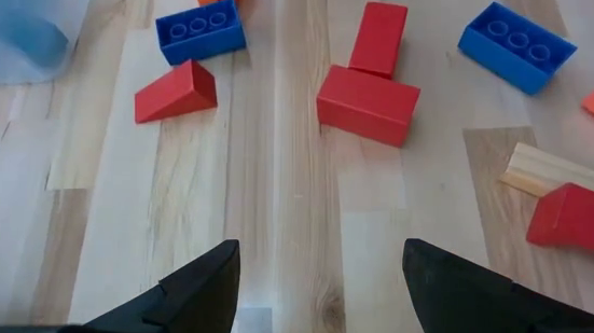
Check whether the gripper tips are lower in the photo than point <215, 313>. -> no
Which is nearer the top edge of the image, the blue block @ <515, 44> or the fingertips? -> the blue block @ <515, 44>
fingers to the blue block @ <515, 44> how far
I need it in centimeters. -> 23.5
